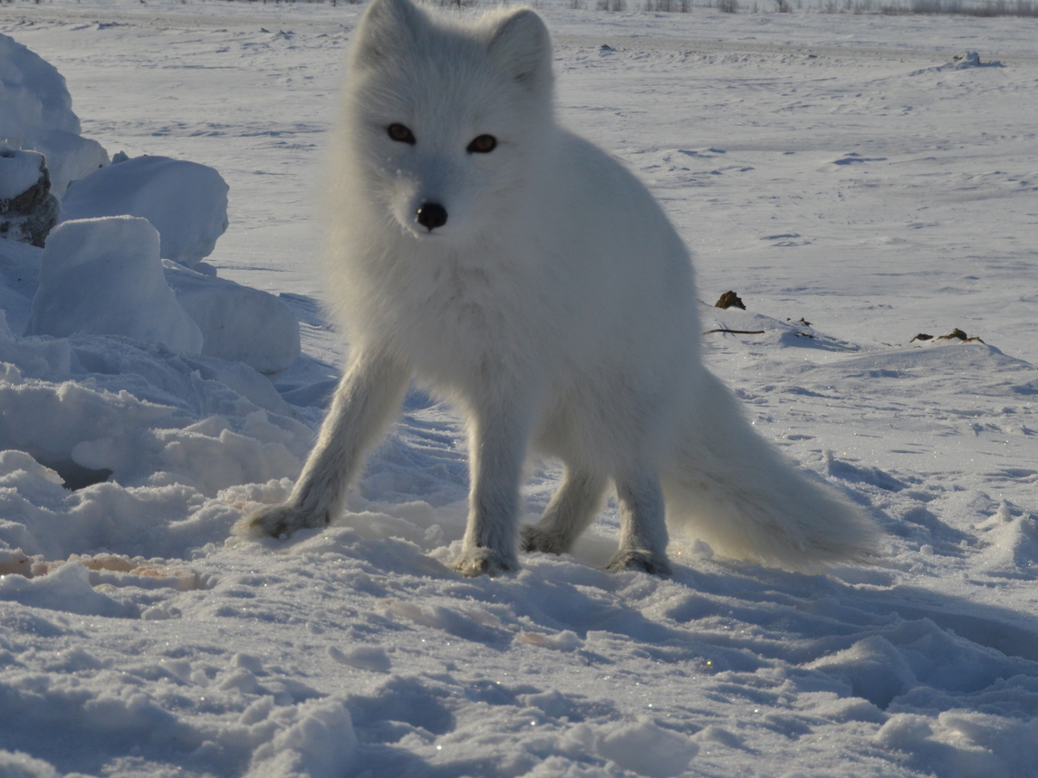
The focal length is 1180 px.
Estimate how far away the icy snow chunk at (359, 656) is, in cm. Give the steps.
Edges: (329, 655), (390, 660)
Physical size: about 11.0 cm
Size in pixels = sqrt((390 - 329)^2 + (660 - 655)^2) = 61 px
Depth = focal length * physical size / size in pixels = 1180 * 11.0 / 61 = 212.8 cm
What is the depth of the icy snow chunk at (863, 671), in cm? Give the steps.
Edges: (809, 667), (916, 682)
Physical size: about 22.3 cm
Size in pixels = sqrt((916 - 809)^2 + (682 - 667)^2) = 108 px
Depth = focal length * physical size / size in pixels = 1180 * 22.3 / 108 = 243.6 cm
